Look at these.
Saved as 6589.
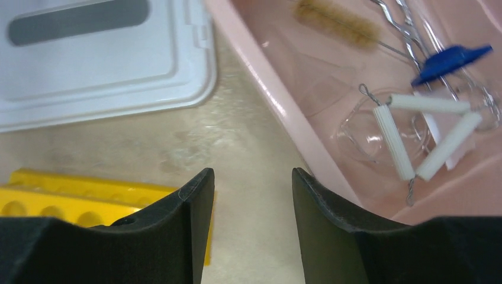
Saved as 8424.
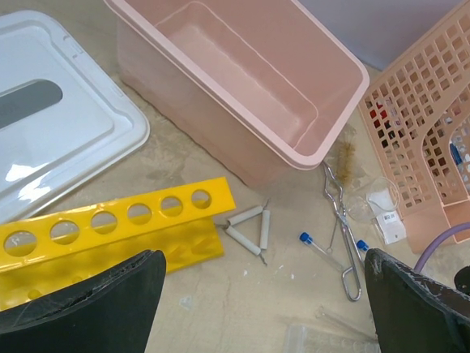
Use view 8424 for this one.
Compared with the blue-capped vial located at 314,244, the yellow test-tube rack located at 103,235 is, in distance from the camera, closer.
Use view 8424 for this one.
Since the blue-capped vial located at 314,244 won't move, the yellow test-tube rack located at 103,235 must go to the right in the image to meet it.
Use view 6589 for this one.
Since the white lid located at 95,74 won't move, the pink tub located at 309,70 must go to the left in the image to meet it.
